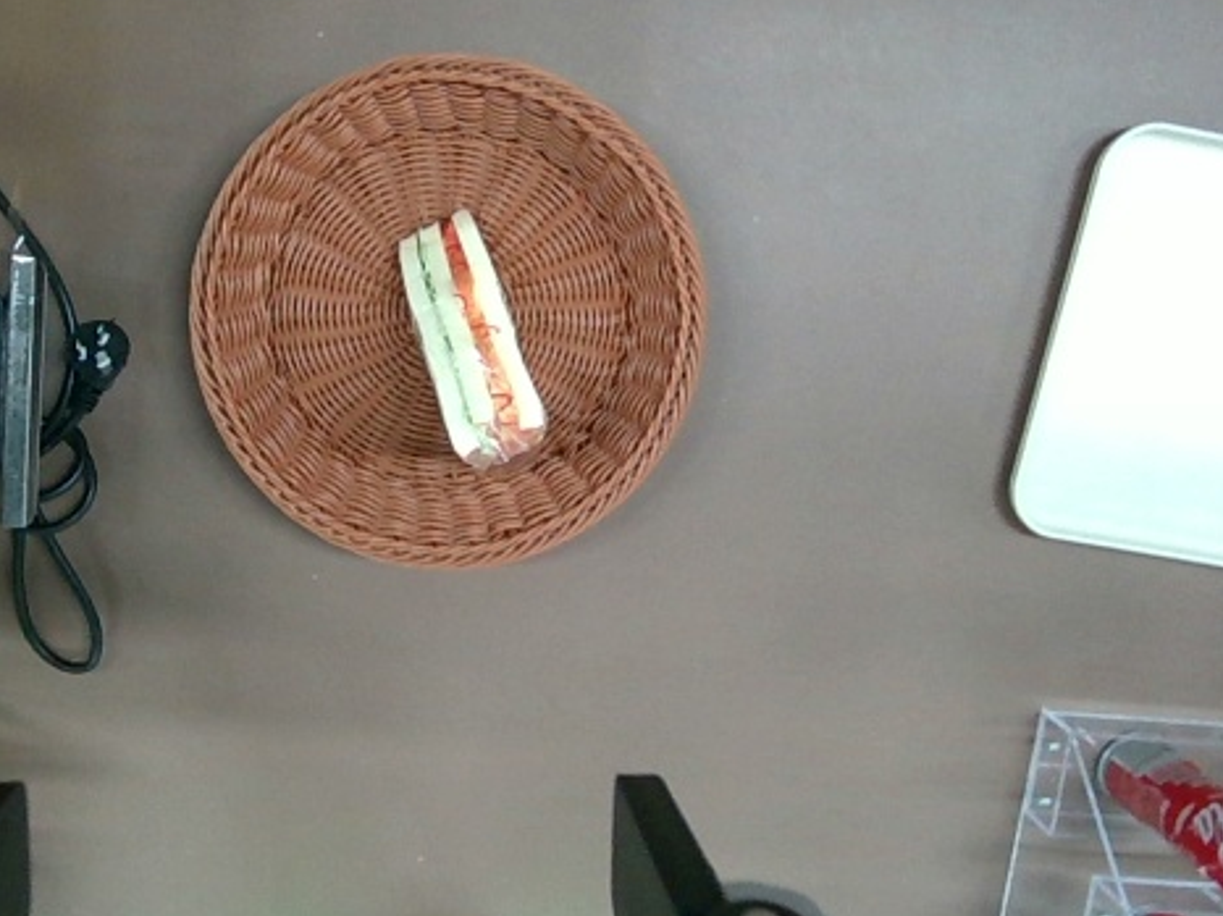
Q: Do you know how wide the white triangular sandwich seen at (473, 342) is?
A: The white triangular sandwich seen at (473, 342): about 0.050 m.
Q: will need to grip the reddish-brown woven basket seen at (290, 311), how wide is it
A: Best guess: 0.292 m.
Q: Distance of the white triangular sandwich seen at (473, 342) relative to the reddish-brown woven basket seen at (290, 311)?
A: roughly 0.136 m
